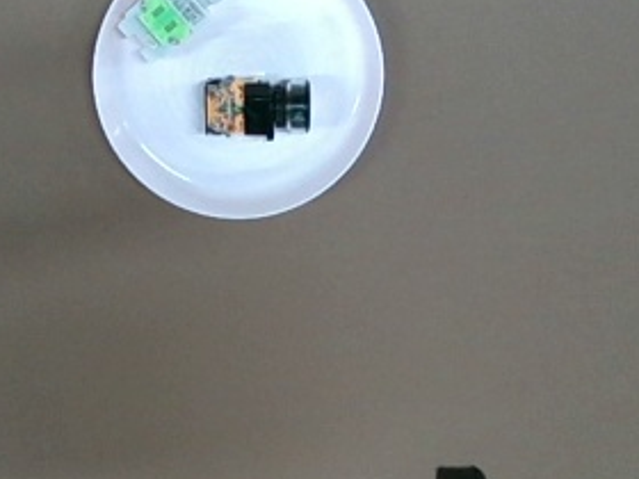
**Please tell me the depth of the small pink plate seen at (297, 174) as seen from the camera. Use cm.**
58.4 cm

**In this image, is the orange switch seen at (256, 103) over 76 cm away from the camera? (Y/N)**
N

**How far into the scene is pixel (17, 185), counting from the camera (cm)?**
57.7 cm

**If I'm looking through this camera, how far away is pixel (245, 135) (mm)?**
549 mm

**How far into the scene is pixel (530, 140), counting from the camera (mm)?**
595 mm

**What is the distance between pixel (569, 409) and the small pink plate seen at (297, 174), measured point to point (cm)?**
26.4 cm

